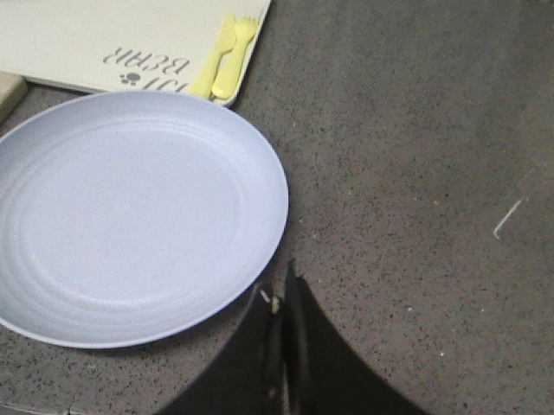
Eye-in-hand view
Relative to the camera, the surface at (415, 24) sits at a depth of 54.2 cm.
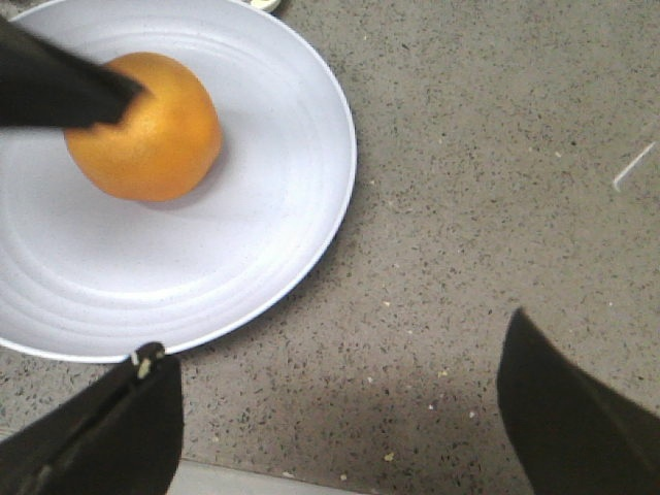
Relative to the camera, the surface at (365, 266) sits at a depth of 27.4 cm.
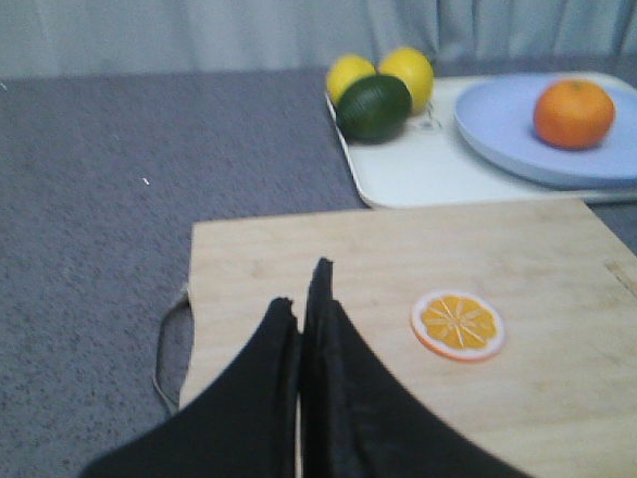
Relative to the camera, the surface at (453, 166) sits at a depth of 53.0 cm.
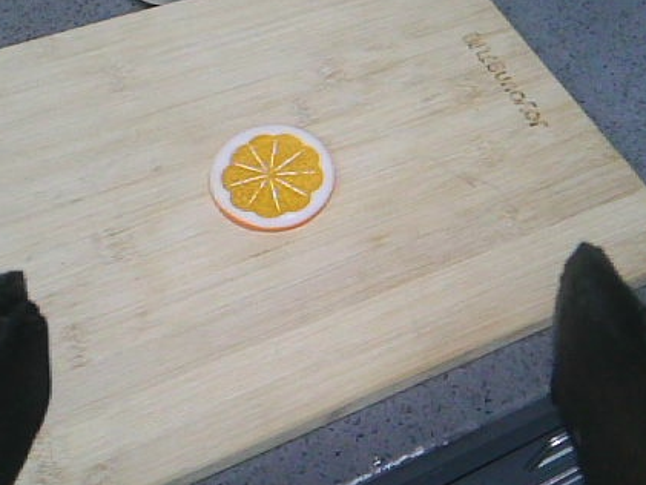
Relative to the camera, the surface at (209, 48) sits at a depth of 38.4 cm.
